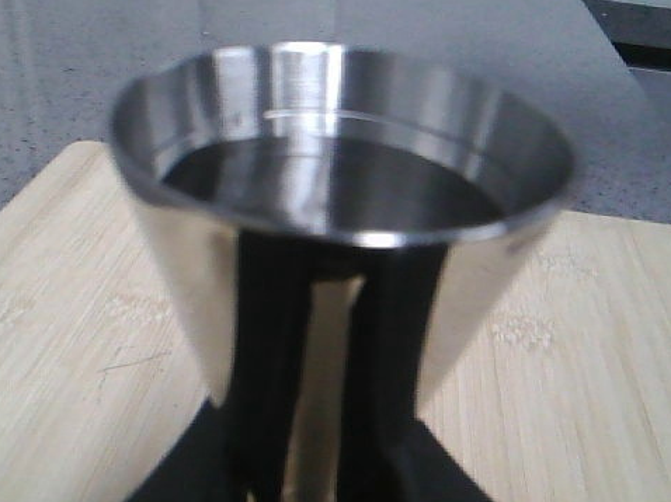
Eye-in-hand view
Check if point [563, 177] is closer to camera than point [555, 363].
Yes.
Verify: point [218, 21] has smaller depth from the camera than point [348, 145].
No.
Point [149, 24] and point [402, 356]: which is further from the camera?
point [149, 24]
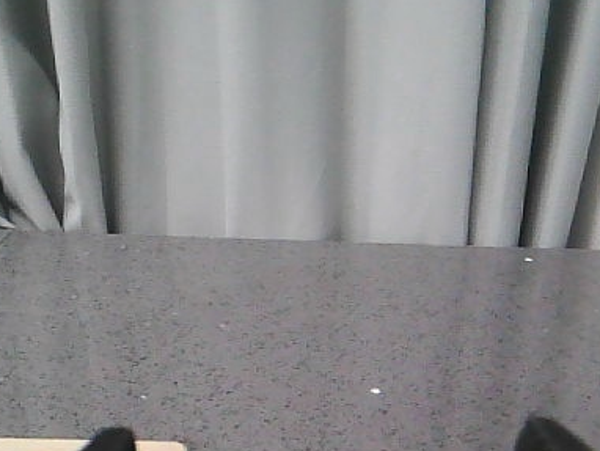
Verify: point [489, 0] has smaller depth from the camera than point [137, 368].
No.
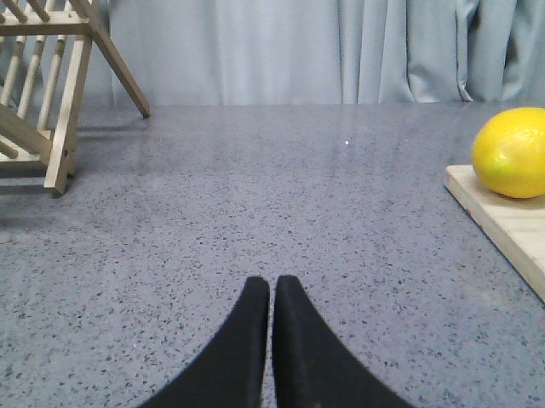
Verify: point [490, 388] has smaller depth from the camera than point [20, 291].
Yes.
